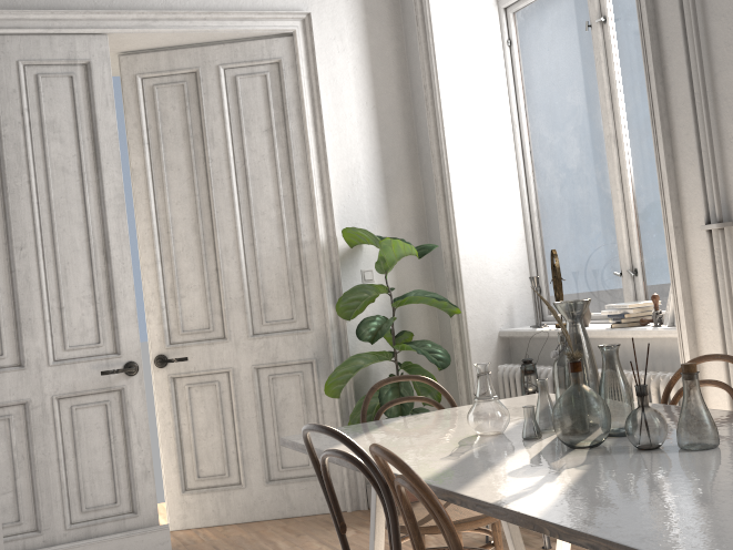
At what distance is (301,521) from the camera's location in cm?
561

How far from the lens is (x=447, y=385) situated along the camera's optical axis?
598cm

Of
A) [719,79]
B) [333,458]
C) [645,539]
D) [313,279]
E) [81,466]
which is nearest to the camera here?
[645,539]

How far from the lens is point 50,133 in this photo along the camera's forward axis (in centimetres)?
523

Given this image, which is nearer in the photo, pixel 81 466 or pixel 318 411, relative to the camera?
pixel 81 466

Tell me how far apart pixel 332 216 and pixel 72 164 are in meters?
1.48

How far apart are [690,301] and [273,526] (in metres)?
2.78

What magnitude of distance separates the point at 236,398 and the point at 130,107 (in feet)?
5.98

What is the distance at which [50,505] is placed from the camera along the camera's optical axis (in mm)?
5110

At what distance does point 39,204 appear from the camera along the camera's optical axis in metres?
5.18

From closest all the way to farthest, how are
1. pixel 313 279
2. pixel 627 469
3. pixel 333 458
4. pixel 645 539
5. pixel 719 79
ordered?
pixel 645 539
pixel 627 469
pixel 333 458
pixel 719 79
pixel 313 279

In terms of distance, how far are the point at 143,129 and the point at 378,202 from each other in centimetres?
145

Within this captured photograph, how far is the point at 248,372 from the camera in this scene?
5.74 m

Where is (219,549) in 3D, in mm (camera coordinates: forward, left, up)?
(5183, 774, -1438)

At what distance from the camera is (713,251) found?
12.3ft

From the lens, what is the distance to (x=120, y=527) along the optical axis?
17.2 ft

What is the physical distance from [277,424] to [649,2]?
10.3 feet

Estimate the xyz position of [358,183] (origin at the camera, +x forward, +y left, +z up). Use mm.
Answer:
(5861, 47, 547)

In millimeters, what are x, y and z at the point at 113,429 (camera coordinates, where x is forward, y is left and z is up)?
(5275, 1354, -827)

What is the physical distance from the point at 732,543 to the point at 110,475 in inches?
164

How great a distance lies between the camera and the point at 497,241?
228 inches

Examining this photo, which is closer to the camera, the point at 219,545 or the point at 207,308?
the point at 219,545

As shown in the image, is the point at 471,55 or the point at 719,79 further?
the point at 471,55
